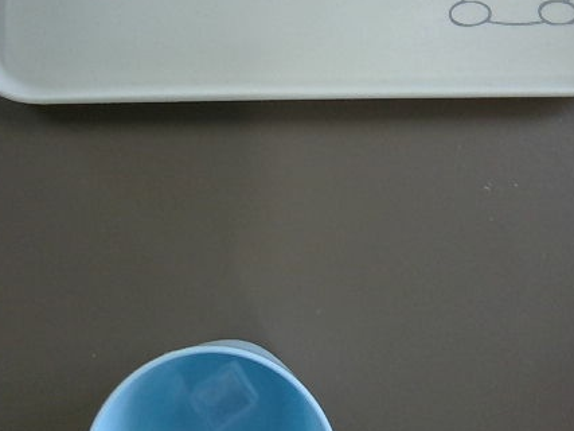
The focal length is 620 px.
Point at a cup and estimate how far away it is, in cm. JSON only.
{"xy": [203, 426], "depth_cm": 26.0}
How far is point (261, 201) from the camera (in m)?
0.275
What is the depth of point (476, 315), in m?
0.272
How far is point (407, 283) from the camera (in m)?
0.273
